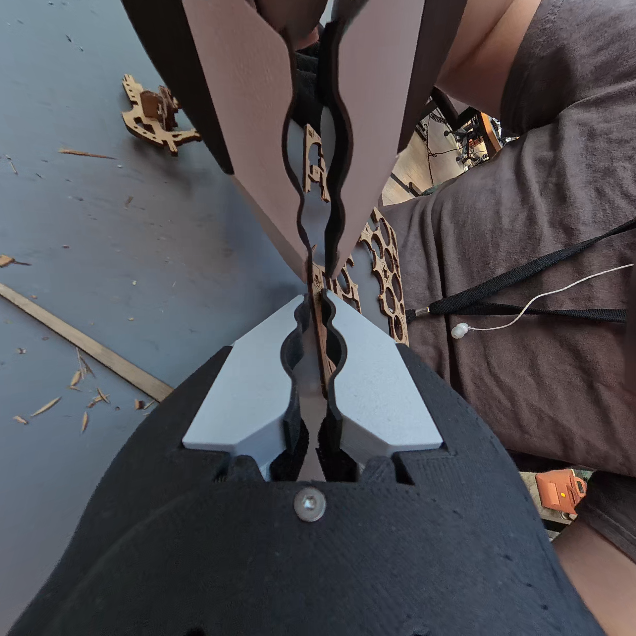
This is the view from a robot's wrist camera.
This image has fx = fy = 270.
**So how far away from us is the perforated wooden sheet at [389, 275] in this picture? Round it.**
Looks like 26 cm.

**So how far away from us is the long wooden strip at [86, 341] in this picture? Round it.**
Looks like 10 cm.

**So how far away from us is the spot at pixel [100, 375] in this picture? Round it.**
Looks like 10 cm.

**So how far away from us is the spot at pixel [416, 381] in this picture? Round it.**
Looks like 8 cm.

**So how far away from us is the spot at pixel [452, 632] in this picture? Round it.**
Looks like 4 cm.

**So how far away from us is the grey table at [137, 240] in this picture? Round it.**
Looks like 12 cm.

